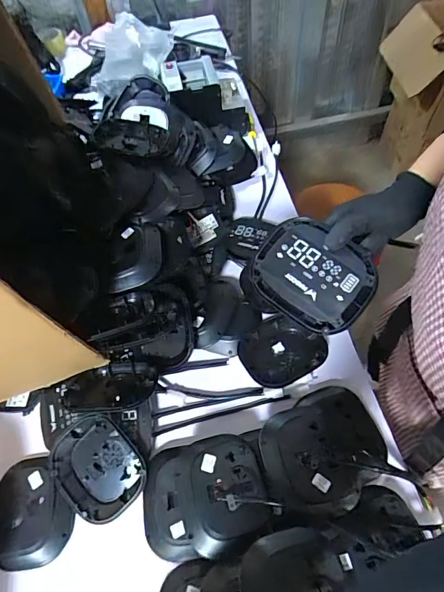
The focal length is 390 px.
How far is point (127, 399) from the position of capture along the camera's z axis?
0.626 m

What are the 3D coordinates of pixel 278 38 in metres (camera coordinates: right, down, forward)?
(0.223, -1.008, 1.540)

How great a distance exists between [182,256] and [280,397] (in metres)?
0.295

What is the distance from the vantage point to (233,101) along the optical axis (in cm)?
93.5

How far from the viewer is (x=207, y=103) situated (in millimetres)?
860

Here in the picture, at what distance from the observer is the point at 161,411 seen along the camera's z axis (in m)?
0.624

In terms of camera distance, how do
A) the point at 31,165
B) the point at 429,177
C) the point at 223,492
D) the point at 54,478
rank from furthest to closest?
1. the point at 31,165
2. the point at 54,478
3. the point at 223,492
4. the point at 429,177

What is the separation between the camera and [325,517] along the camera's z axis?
491 millimetres

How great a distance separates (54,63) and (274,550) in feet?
4.118

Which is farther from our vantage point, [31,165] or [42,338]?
[31,165]

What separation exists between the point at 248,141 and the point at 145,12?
0.838 metres

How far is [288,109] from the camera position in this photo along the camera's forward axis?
167.9 centimetres

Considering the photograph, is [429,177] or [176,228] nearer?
[429,177]

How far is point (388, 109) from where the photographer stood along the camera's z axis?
1.783 metres

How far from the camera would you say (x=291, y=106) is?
169.0cm

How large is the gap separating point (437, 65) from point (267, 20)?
0.625 m

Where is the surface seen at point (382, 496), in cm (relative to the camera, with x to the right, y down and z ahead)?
(21.4, 26.7, 52.4)

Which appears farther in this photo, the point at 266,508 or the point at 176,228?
the point at 176,228

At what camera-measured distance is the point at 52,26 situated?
116.8 cm

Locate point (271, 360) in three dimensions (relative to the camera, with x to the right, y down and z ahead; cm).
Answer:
(8.3, 10.7, 65.3)

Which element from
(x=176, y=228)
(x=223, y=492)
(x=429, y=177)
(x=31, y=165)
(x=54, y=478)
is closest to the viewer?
(x=429, y=177)

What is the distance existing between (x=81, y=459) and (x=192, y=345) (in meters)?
0.234

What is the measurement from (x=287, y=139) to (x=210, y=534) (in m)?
1.589
